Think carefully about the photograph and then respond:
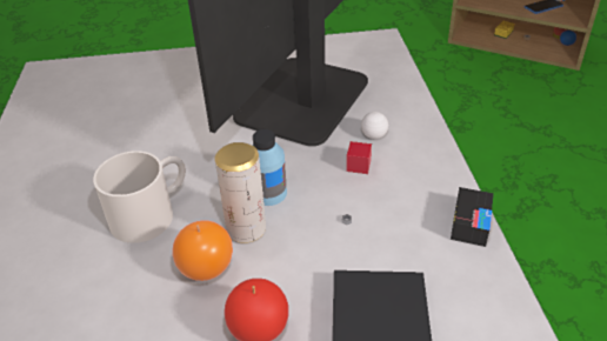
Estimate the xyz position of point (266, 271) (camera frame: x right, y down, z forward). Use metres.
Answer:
(-0.046, 0.125, 0.753)

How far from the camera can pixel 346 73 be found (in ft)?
3.483

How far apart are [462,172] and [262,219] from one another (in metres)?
0.308

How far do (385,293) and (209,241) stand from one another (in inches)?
8.36

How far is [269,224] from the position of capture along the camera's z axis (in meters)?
0.812

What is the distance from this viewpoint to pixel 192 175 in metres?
0.888

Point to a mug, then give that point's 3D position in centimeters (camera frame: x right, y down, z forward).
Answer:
(142,206), at (-20.3, 4.5, 75.7)

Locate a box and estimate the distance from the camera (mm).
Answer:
(381, 318), 672 mm

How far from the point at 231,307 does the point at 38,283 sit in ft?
0.890

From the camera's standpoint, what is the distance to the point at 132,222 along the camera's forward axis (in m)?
0.769

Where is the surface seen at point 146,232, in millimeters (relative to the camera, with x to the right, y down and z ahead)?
(-205, 80, 786)

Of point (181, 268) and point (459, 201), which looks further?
point (459, 201)

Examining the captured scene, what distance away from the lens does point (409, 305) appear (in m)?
0.684

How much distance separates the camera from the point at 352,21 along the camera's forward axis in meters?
2.817

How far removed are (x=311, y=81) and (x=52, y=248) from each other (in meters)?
0.451

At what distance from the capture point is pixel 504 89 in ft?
7.735

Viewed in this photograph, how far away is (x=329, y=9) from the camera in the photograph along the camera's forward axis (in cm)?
100.5

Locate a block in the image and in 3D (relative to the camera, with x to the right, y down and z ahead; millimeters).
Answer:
(359, 158), at (81, -18, 860)
